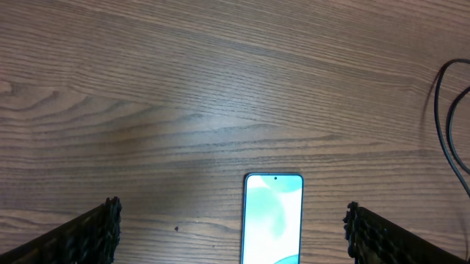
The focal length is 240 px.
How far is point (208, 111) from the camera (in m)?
0.28
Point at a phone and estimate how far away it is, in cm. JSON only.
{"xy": [273, 189], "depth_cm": 28.8}
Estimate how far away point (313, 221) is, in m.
0.31
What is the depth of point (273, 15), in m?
0.29
